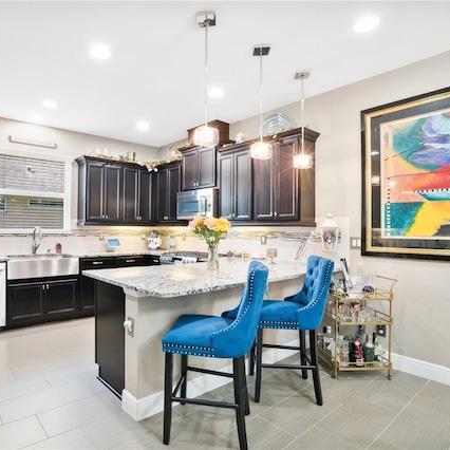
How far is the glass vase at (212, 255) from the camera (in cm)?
307.6
